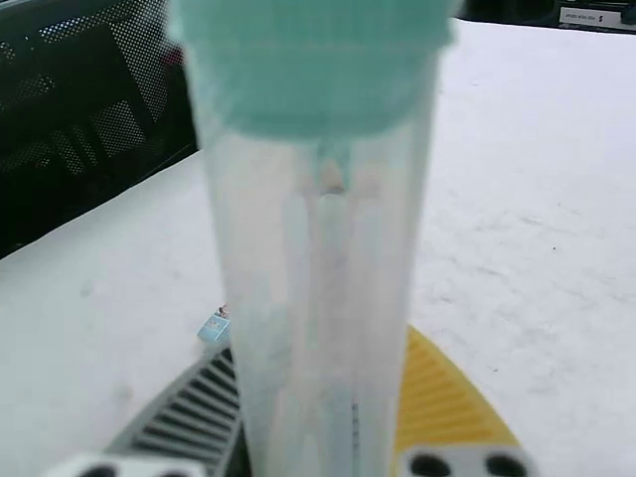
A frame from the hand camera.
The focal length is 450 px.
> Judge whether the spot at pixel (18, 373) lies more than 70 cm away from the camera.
no
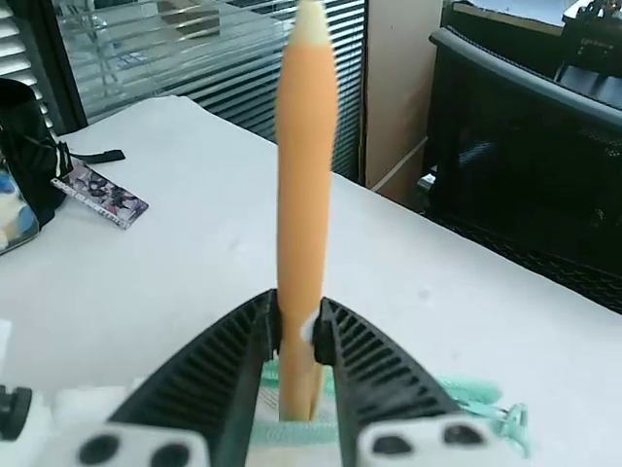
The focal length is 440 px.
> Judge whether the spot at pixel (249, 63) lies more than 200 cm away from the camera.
no
